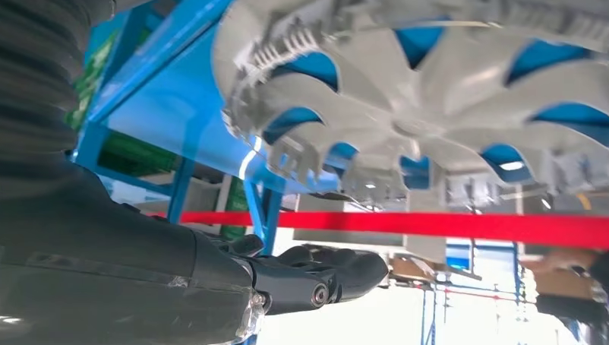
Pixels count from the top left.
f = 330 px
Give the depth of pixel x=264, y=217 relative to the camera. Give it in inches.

23.9 in.

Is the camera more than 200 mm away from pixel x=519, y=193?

yes

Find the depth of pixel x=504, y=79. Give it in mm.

Estimated at 226 mm.

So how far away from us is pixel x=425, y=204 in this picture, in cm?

It's roughly 41.2 cm from the lens.

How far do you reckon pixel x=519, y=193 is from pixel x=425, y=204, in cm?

Best guess: 10.0 cm.

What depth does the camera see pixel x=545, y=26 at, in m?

It's roughly 0.139 m from the lens.

